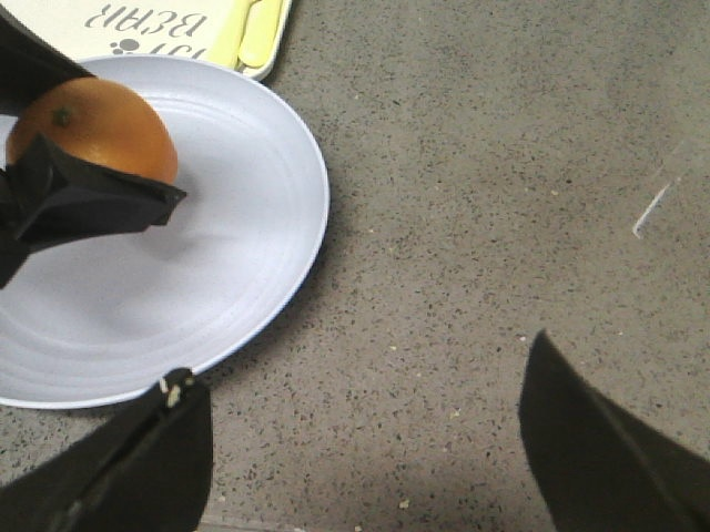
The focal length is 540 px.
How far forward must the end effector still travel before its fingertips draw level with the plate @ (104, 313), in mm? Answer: 154 millimeters
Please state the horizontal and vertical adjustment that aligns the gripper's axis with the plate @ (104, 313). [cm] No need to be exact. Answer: 13 centimeters left and 6 centimeters down
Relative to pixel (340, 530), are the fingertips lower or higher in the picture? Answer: higher
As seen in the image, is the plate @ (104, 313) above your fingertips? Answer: yes
